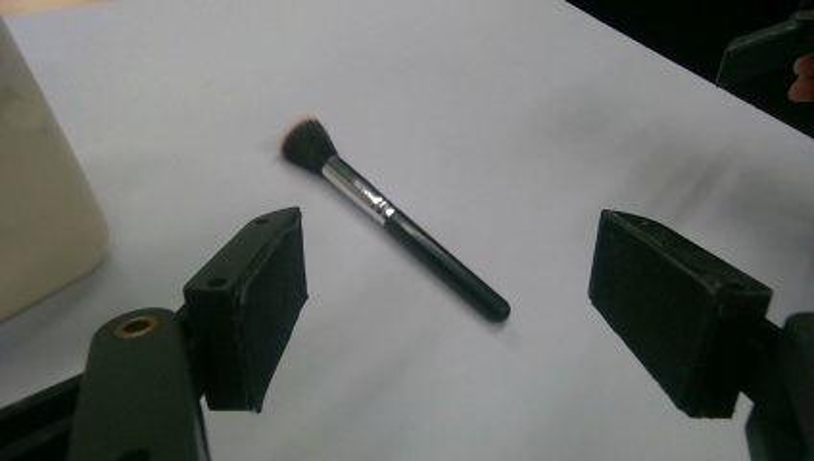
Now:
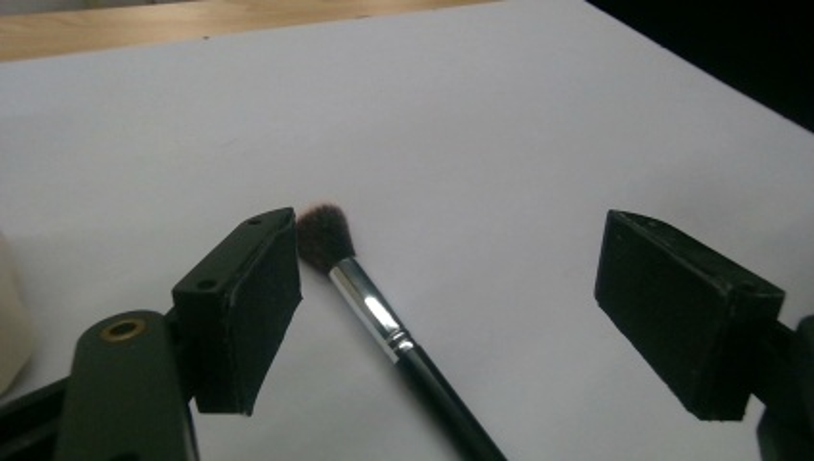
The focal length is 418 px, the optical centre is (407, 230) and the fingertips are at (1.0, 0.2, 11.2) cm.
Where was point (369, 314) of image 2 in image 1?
[358, 192]
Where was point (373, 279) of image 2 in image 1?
[355, 168]
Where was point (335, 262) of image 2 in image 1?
[324, 160]
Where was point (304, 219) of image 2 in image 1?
[292, 132]
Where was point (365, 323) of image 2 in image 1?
[356, 201]
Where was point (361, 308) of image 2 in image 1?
[351, 190]
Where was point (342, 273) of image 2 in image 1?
[331, 168]
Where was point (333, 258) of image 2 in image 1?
[323, 157]
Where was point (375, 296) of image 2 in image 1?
[360, 180]
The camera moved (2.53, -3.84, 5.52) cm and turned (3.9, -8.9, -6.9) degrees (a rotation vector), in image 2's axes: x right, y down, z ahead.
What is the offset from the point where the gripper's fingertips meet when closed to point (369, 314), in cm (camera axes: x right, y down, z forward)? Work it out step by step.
Same point in image 1: (358, 192)
Lens distortion: small
With the camera's turn undone = (358, 192) rotated by (-3.9, 8.9, 6.9) degrees = (426, 219)
Parallax in y = 219 − 314 = -95 px
Pixels from centre = 219 − 230 = -11 px
Depth = (focal length × move down − pixels from centre × move ahead) / parallax = (418 × (-3.84) − (-11) × 5.52) / (-95) = (-1605.12 − (-60.72)) / (-95) = -1544.4 / (-95) = 16.3 cm
Right of the camera = (x − centre x) × depth / focal length = (369 − 407) × 16.3 / 418 = -1.5 cm
Down from the camera = (y − centre y) × depth / focal length = (314 − 230) × 16.3 / 418 = 3.3 cm
Offset = (right, down, depth) − fingertips = (-1.5, 3.3, 16.3) − (1.0, 0.2, 11.2) = (-2.5, 3.1, 5.1) cm
Is that point where the fingertips would close? no
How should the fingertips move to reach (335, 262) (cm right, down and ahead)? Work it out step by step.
Same point in image 1: (324, 160)
Lens distortion: small
With the camera's turn undone = (324, 160) rotated by (-3.9, 8.9, 6.9) degrees = (397, 185)
Parallax in y = 185 − 262 = -77 px
Pixels from centre = 185 − 230 = -45 px
Depth = (focal length × move down − pixels from centre × move ahead) / parallax = (418 × (-3.84) − (-45) × 5.52) / (-77) = (-1605.12 − (-248.4)) / (-77) = -1356.72 / (-77) = 17.6 cm
Right of the camera = (x − centre x) × depth / focal length = (335 − 407) × 17.6 / 418 = -3.0 cm
Down from the camera = (y − centre y) × depth / focal length = (262 − 230) × 17.6 / 418 = 1.3 cm
Offset = (right, down, depth) − fingertips = (-3.0, 1.3, 17.6) − (1.0, 0.2, 11.2) = (-4.0, 1.1, 6.4) cm
Is that point where the fingertips would close? no
